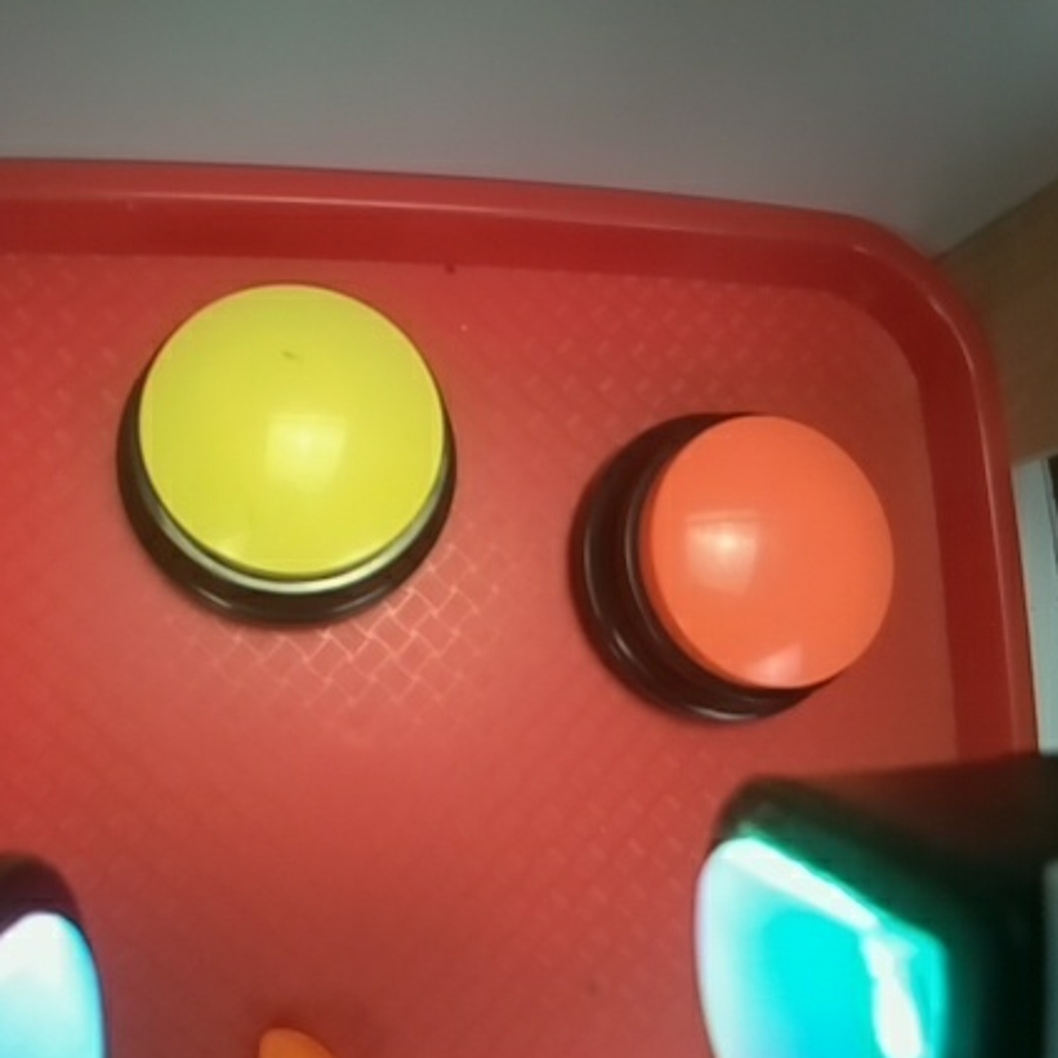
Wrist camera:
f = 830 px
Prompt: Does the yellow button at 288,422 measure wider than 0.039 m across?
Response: yep

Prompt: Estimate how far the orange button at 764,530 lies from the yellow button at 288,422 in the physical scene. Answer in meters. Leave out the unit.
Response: 0.118

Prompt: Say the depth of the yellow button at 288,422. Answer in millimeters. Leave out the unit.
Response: 183

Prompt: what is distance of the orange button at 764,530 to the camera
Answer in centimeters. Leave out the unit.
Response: 20.2

